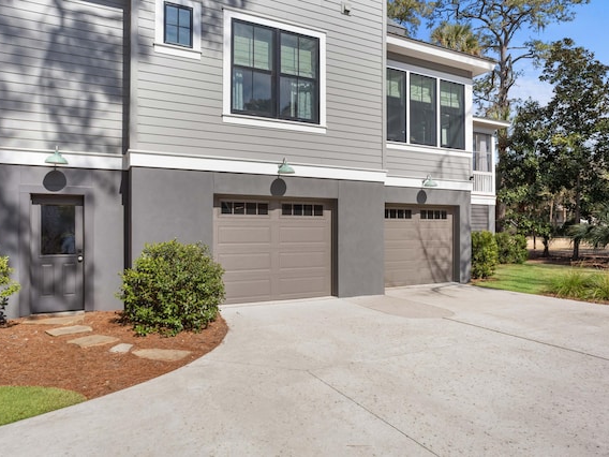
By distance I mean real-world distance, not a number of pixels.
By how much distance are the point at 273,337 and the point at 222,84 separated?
4829mm

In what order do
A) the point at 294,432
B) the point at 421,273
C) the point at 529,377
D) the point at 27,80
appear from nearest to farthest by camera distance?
the point at 294,432 → the point at 529,377 → the point at 27,80 → the point at 421,273

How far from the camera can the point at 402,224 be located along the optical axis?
36.0ft

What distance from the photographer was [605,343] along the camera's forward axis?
5.86m

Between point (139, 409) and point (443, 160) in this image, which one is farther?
point (443, 160)

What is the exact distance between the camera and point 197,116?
7880 millimetres

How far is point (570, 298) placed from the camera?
9.45m

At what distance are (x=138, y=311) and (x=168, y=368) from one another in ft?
5.10

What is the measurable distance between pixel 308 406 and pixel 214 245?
4.88m

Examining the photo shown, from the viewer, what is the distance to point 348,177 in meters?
9.33

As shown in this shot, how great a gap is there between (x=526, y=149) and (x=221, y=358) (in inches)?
729

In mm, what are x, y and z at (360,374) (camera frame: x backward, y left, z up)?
(-4584, -609, -1578)

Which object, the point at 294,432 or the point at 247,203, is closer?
the point at 294,432

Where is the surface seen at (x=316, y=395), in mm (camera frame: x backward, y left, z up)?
(-4022, -118, -1574)

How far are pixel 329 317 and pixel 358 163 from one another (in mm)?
3712

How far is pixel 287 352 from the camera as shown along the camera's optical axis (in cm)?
540

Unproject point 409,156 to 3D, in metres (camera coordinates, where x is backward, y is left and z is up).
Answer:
(-10.77, -2.66, 1.84)

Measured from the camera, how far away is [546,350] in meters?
5.53

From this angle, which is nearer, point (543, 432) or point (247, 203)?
point (543, 432)

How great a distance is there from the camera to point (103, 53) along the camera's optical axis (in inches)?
308

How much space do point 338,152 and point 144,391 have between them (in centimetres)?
645

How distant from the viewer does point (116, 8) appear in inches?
312

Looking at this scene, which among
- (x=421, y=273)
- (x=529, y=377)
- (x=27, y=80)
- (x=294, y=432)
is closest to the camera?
(x=294, y=432)
